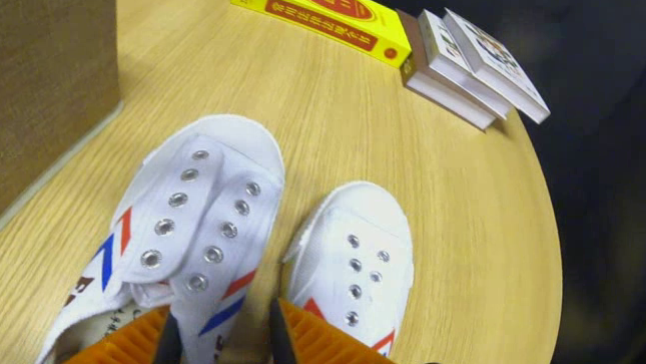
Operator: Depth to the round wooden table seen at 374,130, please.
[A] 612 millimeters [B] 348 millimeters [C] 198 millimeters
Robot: [B] 348 millimeters
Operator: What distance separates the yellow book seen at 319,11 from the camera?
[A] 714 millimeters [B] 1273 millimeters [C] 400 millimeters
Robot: [C] 400 millimeters
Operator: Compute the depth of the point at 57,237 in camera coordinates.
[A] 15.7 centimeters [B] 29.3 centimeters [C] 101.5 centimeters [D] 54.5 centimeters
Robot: [A] 15.7 centimeters
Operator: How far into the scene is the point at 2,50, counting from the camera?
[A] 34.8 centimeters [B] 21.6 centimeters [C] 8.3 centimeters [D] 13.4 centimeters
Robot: [C] 8.3 centimeters
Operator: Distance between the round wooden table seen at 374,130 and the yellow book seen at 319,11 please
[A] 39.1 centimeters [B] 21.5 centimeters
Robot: [B] 21.5 centimeters
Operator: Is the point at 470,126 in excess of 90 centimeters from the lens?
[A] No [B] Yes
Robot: [A] No
